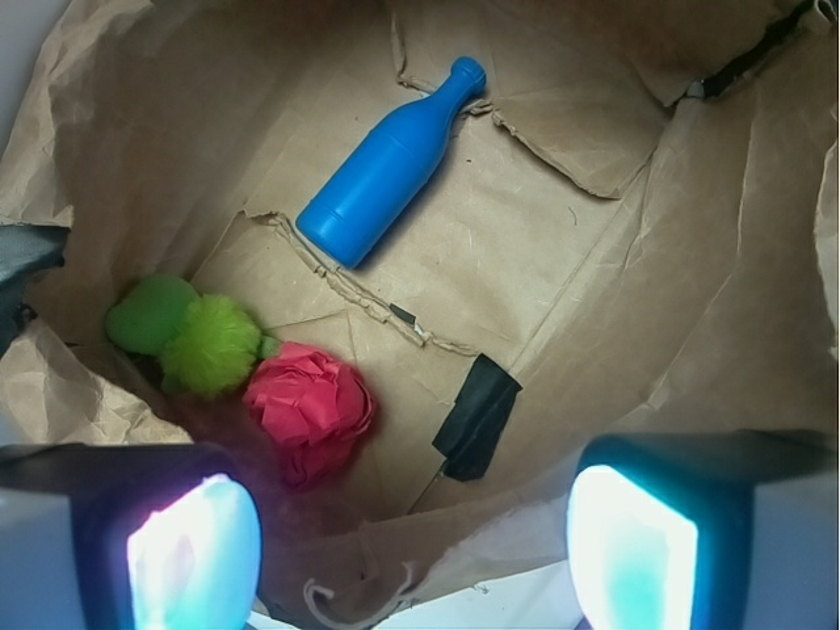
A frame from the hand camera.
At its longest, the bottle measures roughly 11.0 cm.
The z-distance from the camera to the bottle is 18.4 cm.
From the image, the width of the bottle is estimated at 3.3 cm.
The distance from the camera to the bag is 13.7 cm.
